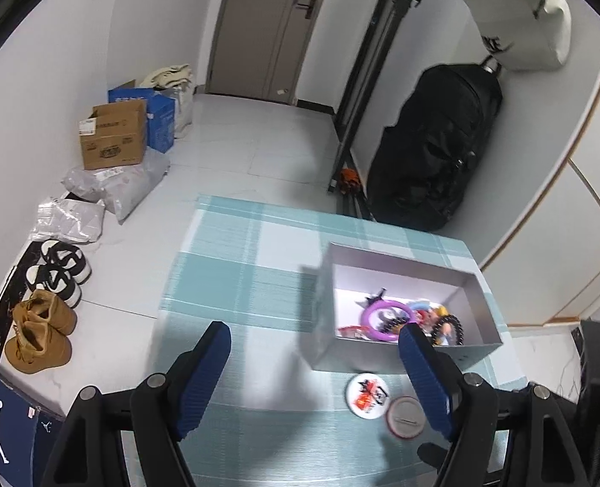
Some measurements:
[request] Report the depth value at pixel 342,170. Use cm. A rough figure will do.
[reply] around 125cm
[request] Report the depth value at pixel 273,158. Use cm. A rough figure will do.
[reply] around 138cm
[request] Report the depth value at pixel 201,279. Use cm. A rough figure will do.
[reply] around 25cm
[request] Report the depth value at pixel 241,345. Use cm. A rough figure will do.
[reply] around 21cm
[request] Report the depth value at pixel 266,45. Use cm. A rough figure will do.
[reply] around 183cm
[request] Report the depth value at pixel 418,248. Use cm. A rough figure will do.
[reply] around 37cm
